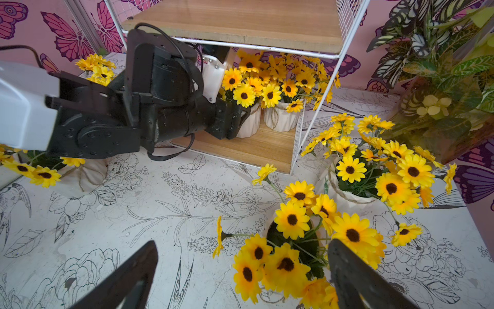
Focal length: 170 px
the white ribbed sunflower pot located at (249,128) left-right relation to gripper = right
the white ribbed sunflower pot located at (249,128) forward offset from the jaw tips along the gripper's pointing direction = 0.33 meters
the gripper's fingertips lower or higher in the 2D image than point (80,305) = higher
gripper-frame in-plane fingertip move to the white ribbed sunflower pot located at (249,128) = 0.01 meters right; 0.05 meters down
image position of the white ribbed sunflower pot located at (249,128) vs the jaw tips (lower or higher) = higher
